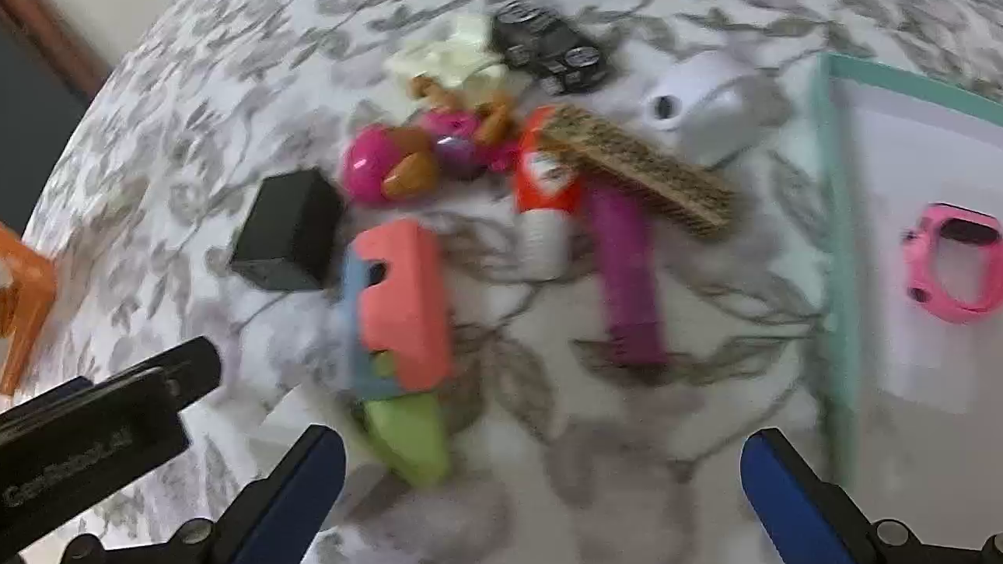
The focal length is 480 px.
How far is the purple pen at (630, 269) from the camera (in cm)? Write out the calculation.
Physical span ≈ 2.0 cm
Edges: (600, 275), (652, 265)
Apparent span = √((652 - 600)² + (275 - 265)²) = 53 px
Distance = focal length · physical span / apparent span = 480 · 2.0 / 53 = 18.1 cm
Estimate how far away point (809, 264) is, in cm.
17.3
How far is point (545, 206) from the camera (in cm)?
18.2
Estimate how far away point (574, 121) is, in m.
0.176
